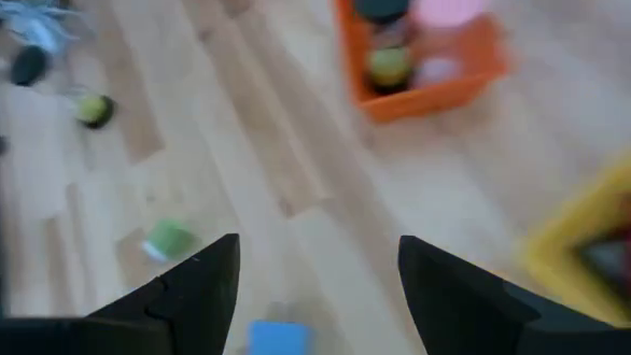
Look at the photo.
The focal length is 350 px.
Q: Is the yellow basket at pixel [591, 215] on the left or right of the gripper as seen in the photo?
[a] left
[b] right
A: [b] right
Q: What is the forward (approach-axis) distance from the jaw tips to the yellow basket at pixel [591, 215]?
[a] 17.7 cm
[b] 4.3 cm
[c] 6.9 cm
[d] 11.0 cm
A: [d] 11.0 cm
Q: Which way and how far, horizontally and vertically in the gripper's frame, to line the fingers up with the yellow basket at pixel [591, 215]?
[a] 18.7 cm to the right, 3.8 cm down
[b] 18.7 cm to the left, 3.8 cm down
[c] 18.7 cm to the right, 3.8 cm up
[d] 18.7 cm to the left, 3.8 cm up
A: [a] 18.7 cm to the right, 3.8 cm down
